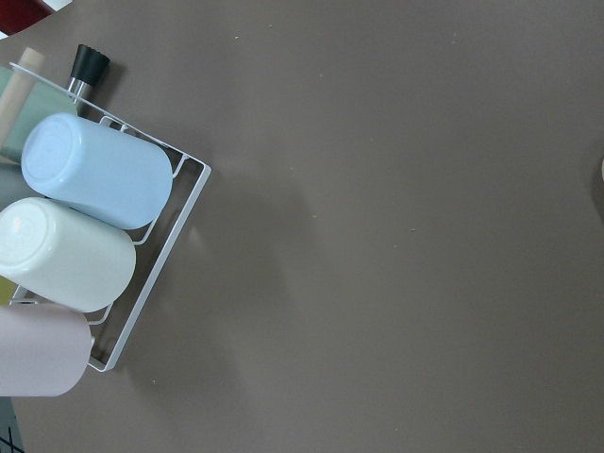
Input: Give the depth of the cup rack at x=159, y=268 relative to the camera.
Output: 43.6 centimeters or so.
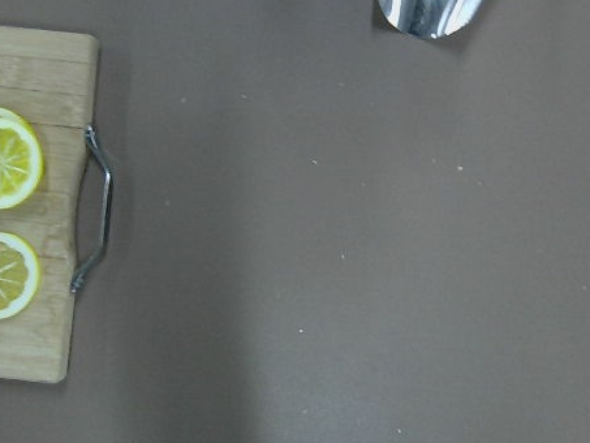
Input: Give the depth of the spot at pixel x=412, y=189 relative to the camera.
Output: 42.5 centimeters or so.
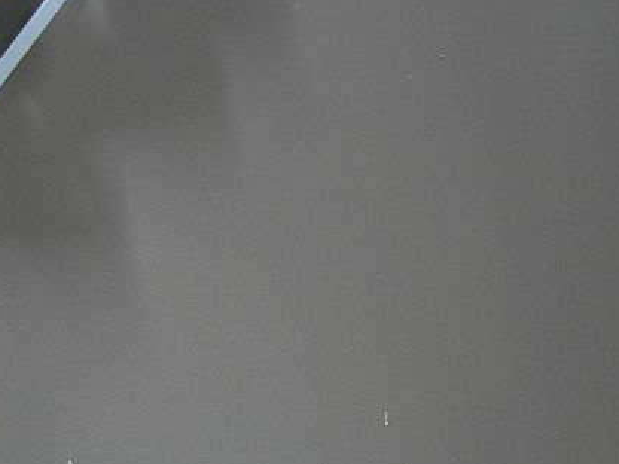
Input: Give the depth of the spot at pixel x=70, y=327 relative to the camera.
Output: 41.6 centimeters or so.
